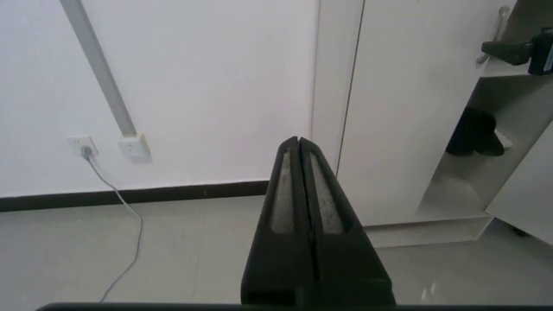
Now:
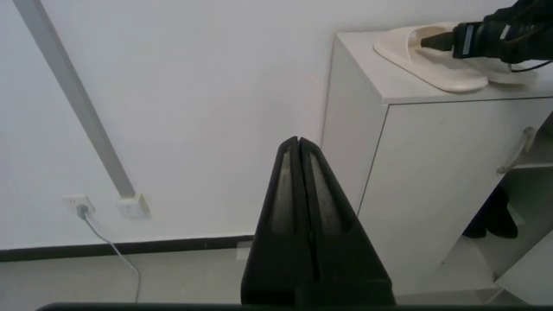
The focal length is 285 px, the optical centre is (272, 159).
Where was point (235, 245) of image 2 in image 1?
[234, 194]
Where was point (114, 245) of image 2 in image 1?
[119, 193]
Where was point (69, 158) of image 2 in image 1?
[74, 93]
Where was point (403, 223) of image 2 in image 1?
[391, 126]
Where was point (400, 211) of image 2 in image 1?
[387, 110]
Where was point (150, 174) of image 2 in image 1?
[151, 111]
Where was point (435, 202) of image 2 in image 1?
[419, 100]
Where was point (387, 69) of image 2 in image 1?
out of view
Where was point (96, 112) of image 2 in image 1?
[99, 42]
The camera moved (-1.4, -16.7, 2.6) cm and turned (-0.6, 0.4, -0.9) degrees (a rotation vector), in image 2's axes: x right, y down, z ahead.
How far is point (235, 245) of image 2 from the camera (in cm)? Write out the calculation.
Match in image 1: (234, 194)
Lens distortion: small
Without the rotation = (234, 194) rotated by (0.6, -0.4, 0.9) degrees = (231, 190)
Parallax in y = 190 − 245 = -55 px
Pixels from centre = 190 − 159 = 31 px
Depth = (focal length × move down − pixels from centre × move ahead) ÷ parallax = (285 × (-16.7) − 31 × 2.6) ÷ (-55) = (-4759.5 − 80.6) ÷ (-55) = -4840.1 ÷ (-55) = 88.0 cm
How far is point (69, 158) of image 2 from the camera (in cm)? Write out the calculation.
Match in image 1: (74, 93)
Lens distortion: small
Without the rotation = (74, 93) rotated by (0.6, -0.4, 0.9) degrees = (72, 86)
Parallax in y = 86 − 158 = -72 px
Pixels from centre = 86 − 159 = -73 px
Depth = (focal length × move down − pixels from centre × move ahead) ÷ parallax = (285 × (-16.7) − (-73) × 2.6) ÷ (-72) = (-4759.5 − (-189.8)) ÷ (-72) = -4569.7 ÷ (-72) = 63.5 cm
